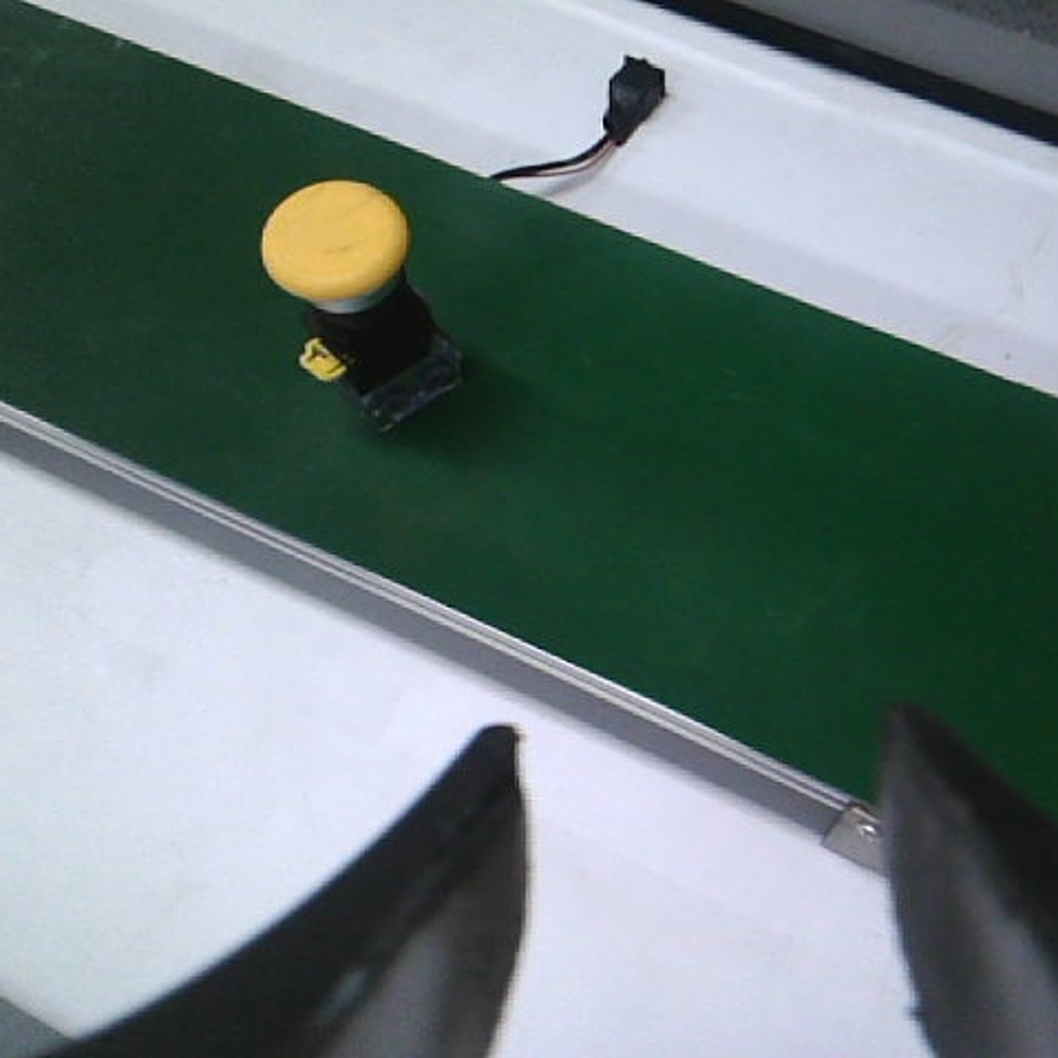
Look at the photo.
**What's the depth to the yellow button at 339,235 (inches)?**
It's about 11 in away.

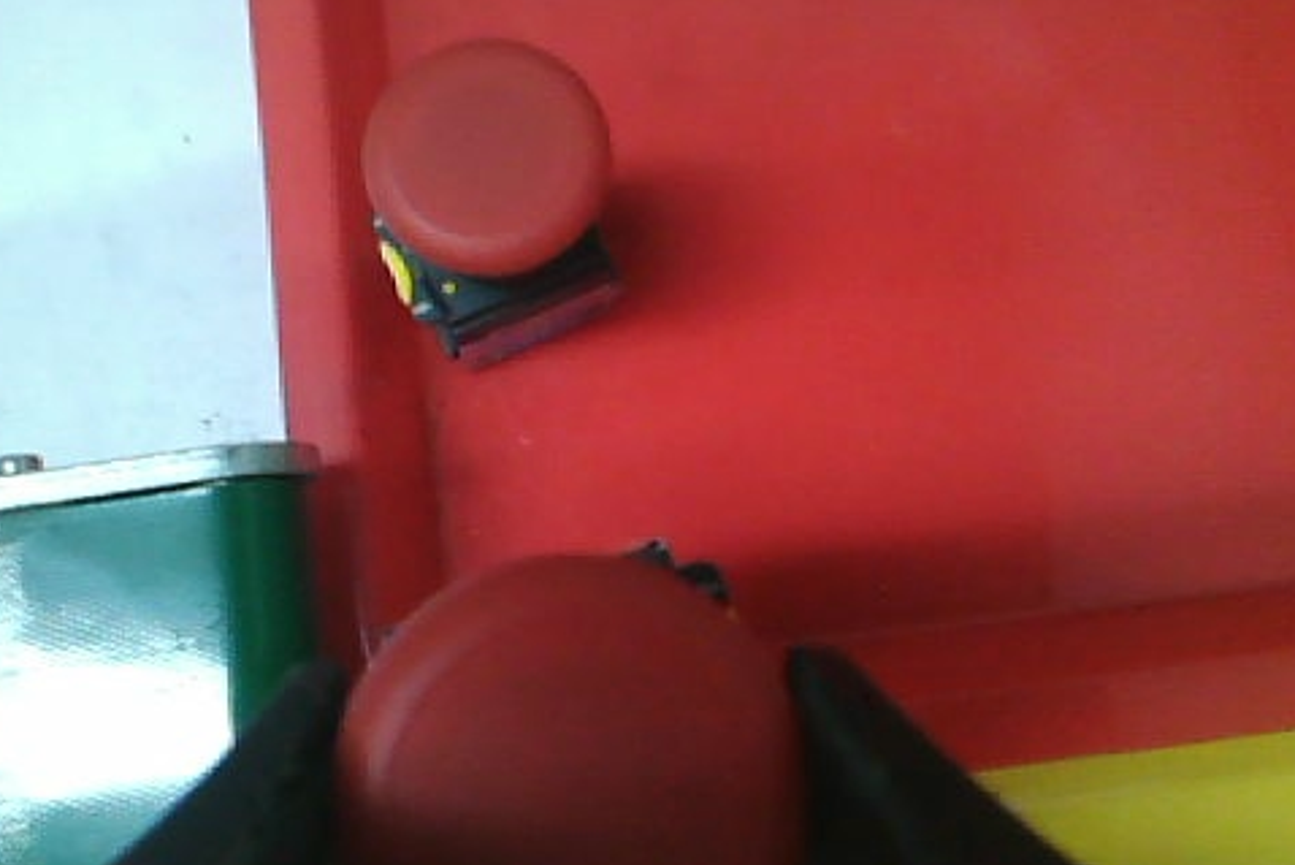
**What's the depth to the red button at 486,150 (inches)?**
It's about 8 in away.

